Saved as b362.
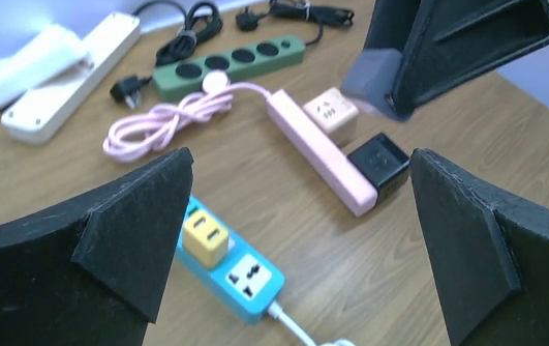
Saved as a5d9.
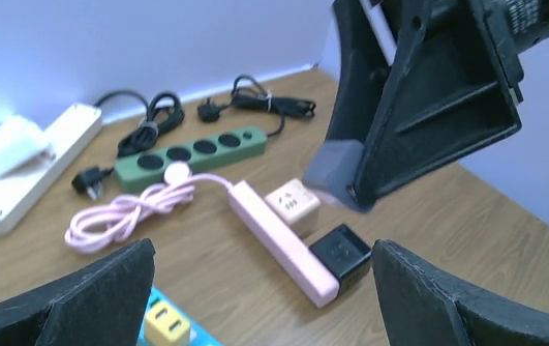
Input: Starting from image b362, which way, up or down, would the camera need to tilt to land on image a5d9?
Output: Up.
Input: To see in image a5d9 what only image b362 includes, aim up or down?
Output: Down.
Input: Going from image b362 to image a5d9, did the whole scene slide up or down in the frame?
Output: Down.
